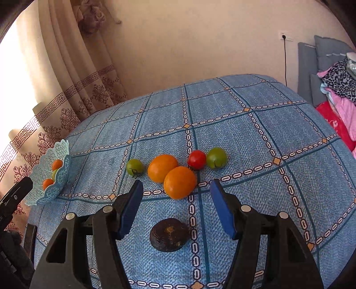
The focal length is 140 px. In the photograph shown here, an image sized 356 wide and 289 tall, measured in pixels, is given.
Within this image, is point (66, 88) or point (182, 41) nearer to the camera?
point (66, 88)

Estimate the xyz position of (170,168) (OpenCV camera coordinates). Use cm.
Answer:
(-0.8, 2.8, 17.3)

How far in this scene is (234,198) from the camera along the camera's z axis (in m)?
0.09

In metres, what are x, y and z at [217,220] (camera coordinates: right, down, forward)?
(0.045, 0.082, 0.132)

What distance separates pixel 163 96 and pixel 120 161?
0.27 metres

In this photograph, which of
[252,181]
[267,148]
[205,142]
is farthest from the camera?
[205,142]

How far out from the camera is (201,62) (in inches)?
35.49

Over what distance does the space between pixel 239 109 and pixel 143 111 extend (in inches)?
9.66

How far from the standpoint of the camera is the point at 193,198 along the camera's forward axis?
160 mm

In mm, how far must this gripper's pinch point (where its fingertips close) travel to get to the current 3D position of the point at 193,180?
33

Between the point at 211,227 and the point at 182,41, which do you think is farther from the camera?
the point at 182,41

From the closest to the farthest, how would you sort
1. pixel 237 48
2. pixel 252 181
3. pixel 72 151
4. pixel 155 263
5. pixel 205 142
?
pixel 155 263 → pixel 252 181 → pixel 205 142 → pixel 72 151 → pixel 237 48

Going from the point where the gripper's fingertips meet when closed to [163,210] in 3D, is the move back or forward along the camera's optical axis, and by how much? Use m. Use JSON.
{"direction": "forward", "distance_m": 0.029}

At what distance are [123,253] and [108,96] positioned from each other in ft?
2.76

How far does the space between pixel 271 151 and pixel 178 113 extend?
0.21 meters

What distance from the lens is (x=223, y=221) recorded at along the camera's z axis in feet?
0.25

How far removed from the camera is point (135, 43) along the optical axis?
784 millimetres

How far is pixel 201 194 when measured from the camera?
0.16m

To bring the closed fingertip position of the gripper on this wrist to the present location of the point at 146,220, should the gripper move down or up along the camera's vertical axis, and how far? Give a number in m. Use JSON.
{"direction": "down", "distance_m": 0.058}

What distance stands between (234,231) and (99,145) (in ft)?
1.08

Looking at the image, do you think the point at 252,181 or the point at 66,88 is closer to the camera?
the point at 252,181

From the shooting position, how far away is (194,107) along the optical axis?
0.31m

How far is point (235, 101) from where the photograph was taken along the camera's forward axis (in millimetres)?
274

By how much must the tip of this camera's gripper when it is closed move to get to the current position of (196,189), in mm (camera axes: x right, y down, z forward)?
(24, 18, 39)

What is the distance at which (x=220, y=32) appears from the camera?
0.72m

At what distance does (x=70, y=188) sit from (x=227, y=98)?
16.26 inches

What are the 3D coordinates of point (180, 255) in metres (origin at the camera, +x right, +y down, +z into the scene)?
(0.004, 0.116, 0.112)
